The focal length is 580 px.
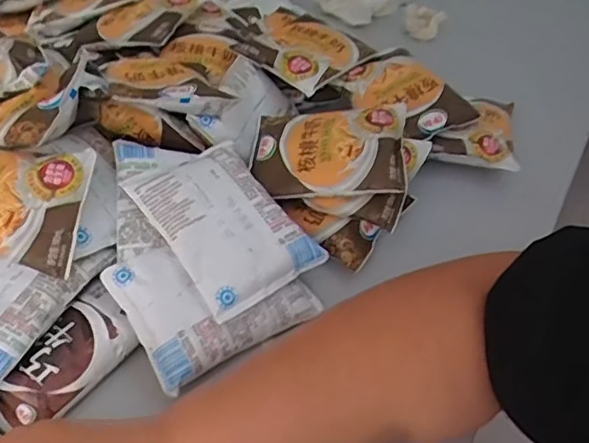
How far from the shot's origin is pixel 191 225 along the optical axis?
40.1 centimetres

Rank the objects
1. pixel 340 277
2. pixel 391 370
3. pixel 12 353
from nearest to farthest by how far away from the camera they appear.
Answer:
pixel 391 370
pixel 12 353
pixel 340 277

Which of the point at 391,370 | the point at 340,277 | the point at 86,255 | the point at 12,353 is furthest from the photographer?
the point at 340,277

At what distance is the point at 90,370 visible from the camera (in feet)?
1.24

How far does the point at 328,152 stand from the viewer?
45.7cm

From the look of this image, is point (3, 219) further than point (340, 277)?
No

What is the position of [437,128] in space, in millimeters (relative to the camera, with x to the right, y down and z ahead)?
(128, -83, 518)

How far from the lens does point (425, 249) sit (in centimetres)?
58.7

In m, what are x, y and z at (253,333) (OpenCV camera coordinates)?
(-0.029, 0.077, 0.400)

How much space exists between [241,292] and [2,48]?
28.1cm

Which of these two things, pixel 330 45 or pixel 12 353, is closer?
pixel 12 353

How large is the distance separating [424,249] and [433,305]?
0.28 metres

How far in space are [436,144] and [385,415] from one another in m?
0.28

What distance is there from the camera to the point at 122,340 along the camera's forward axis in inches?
15.43

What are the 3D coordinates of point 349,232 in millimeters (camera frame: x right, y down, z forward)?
(43, 8, 455)

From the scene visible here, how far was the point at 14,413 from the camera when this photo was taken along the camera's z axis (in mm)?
357

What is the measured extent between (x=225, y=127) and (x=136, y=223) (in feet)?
0.39

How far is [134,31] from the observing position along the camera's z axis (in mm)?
552

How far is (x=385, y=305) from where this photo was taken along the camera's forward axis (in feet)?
1.06

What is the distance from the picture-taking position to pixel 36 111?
1.408ft

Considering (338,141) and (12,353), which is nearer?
(12,353)

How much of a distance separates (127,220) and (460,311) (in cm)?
24.3

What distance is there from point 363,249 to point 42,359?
24.3cm
